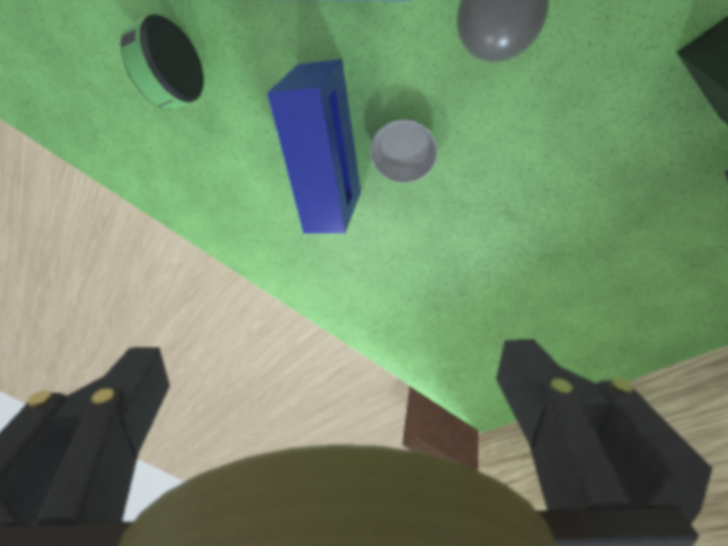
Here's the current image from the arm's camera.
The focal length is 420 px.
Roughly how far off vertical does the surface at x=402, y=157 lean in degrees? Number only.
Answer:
90
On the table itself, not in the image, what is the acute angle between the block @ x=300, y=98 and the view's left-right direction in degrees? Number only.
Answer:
83
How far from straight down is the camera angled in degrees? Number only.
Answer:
42
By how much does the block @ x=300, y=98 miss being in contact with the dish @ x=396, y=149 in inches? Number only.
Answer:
0.9
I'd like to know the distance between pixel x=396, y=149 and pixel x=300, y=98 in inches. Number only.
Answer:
5.7
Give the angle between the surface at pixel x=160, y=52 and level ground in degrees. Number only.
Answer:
90
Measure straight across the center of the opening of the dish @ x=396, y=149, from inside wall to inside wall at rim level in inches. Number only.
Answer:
2.8
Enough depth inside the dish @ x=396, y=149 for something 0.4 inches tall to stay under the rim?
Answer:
yes
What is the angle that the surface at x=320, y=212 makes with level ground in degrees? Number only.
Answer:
0
